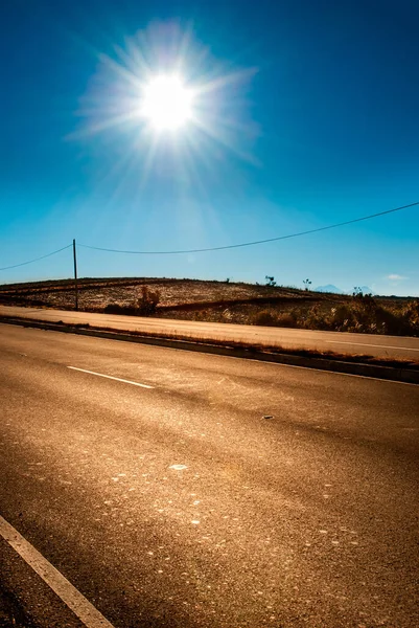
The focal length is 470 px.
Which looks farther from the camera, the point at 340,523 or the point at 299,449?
the point at 299,449

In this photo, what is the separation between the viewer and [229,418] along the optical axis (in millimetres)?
6379

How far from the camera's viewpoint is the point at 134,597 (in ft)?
8.51

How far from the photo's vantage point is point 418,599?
257 cm

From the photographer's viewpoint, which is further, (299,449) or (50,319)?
(50,319)

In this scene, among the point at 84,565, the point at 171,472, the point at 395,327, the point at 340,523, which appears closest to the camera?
the point at 84,565

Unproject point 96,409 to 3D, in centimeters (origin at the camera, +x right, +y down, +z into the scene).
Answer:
(-162, 138, 681)

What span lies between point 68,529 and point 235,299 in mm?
47776

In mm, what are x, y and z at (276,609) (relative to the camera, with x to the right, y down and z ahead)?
(350, 1546, 2480)

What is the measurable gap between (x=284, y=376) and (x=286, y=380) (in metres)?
0.49

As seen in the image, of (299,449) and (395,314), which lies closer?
(299,449)

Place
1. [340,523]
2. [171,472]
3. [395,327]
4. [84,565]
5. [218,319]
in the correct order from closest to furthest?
[84,565] → [340,523] → [171,472] → [395,327] → [218,319]

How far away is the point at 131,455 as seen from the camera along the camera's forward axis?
487 cm

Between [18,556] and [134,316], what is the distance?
3180 cm

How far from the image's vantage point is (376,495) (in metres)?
3.93

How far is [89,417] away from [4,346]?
904 cm

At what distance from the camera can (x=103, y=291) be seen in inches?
2611

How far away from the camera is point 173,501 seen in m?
3.78

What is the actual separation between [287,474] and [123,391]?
13.9ft

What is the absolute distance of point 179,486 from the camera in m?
4.09

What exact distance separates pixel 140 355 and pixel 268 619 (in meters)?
10.7

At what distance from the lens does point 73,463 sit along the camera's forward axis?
4.66m

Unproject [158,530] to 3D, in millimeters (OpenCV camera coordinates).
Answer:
(-359, 1514, 3322)
